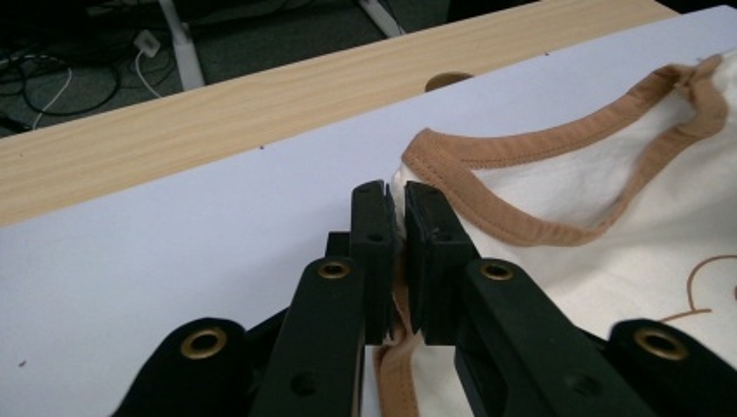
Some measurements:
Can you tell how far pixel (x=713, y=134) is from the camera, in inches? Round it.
6
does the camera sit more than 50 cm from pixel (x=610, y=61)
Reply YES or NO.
NO.
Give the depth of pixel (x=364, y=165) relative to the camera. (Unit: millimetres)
203
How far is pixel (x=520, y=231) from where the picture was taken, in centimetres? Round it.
13
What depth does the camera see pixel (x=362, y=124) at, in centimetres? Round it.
22
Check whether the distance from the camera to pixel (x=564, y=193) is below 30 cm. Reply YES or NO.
YES.
